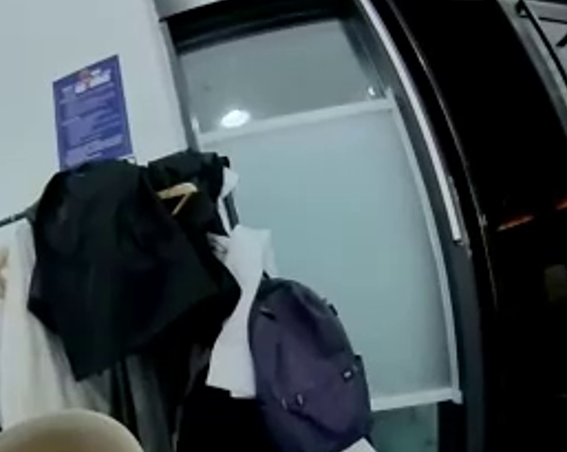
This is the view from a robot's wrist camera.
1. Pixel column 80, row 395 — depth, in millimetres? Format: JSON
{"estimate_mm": 664}
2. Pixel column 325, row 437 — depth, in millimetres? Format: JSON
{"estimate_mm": 580}
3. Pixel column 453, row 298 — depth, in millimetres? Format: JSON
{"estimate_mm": 1362}
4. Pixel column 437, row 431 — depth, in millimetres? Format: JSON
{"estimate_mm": 1390}
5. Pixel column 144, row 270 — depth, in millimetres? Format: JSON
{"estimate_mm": 592}
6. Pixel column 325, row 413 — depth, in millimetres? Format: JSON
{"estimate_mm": 598}
